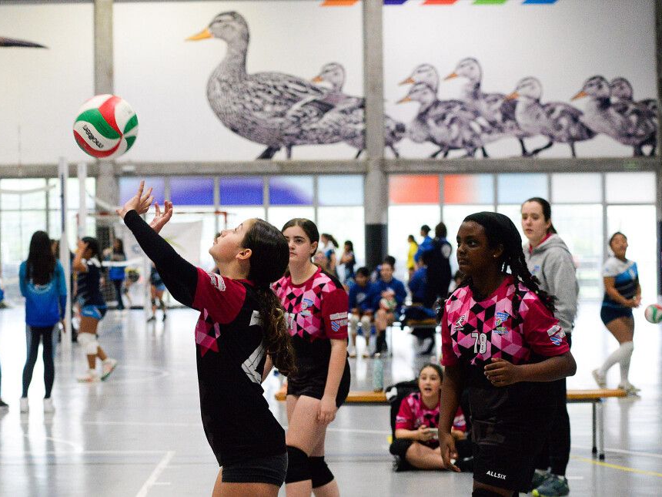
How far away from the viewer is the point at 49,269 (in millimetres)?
9151

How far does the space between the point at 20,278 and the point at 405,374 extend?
491cm

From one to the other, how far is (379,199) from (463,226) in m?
21.7

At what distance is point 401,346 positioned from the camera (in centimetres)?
1536

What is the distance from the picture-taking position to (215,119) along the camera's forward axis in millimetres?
25390

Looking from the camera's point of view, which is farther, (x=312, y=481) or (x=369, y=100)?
(x=369, y=100)

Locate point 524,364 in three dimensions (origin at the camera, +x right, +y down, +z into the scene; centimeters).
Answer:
(71, 43, 355)

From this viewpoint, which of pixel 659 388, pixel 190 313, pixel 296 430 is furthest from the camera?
pixel 190 313

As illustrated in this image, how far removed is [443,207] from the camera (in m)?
25.9

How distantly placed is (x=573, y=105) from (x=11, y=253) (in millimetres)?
15833

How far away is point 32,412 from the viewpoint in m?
9.07

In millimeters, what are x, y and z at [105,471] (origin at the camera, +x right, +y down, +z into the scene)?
(-1606, 1583, 6691)

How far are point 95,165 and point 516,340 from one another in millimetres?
22706

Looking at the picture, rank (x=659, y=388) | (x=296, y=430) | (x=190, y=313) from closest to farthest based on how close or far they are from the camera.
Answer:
(x=296, y=430)
(x=659, y=388)
(x=190, y=313)

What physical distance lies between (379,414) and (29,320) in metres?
3.49

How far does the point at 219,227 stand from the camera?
82.7 feet

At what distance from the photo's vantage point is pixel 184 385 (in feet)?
36.0

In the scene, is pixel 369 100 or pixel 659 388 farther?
pixel 369 100

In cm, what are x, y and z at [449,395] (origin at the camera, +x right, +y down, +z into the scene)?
(46, 58, 376)

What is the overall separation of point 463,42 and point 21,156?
1224 centimetres

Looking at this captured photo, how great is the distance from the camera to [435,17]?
25.8 meters

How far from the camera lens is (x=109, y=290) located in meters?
20.2

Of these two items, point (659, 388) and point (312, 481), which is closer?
point (312, 481)
